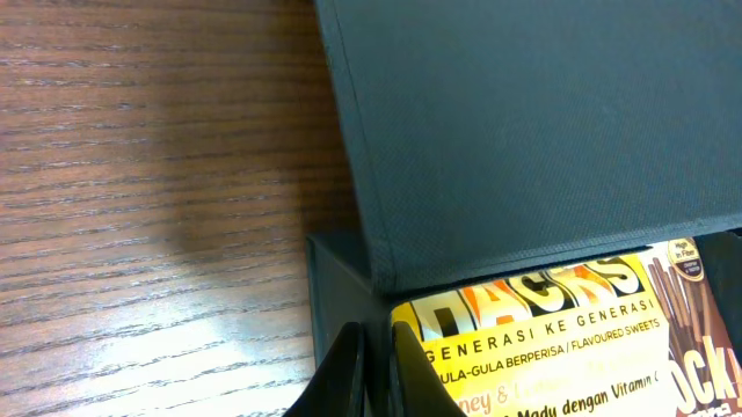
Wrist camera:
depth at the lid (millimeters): 96
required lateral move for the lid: right
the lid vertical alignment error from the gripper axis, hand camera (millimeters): 52 up
